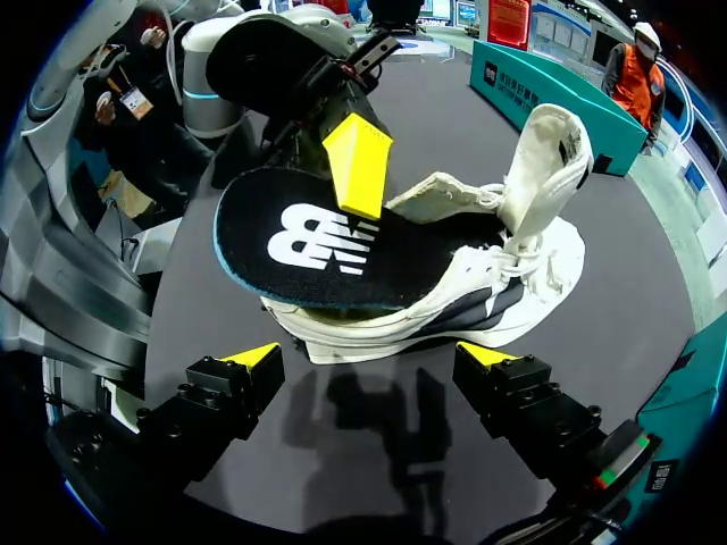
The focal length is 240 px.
From the viewpoint of this photo, pixel column 402, row 87 is 46.5 cm away.
From the viewpoint of this photo, pixel column 428, row 124 is 36.3 cm away.
Pixel column 486, row 95 is at a depth of 41.5 cm.
Between pixel column 360, row 206 and pixel column 164, row 292, the greater distance from the camera belongs to pixel column 164, row 292.
Measured in 3D, the distance from pixel column 402, row 87 to pixel column 234, row 345 is 60.4 cm.
From the viewpoint of this photo, pixel column 166, row 330 is 21.5 cm away.
